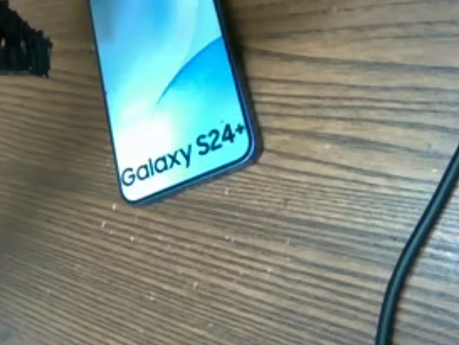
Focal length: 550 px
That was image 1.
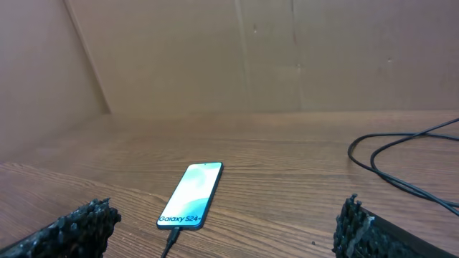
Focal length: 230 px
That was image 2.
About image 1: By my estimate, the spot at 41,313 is 11.4 in from the camera.
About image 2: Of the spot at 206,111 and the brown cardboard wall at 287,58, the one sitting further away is the spot at 206,111.
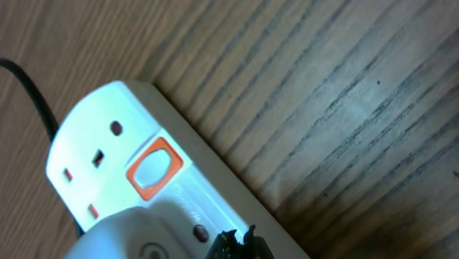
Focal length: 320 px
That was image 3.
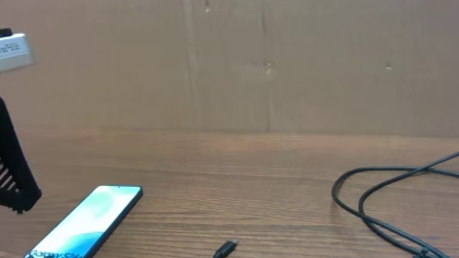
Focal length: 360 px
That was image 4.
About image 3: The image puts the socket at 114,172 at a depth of 5.2 in.
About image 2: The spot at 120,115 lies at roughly 38.5 in from the camera.
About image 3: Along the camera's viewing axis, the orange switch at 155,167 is 4.9 in out.
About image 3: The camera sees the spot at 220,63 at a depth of 5.2 in.
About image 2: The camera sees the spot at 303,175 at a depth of 15.4 in.
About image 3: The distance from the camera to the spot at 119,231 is 3.9 in.
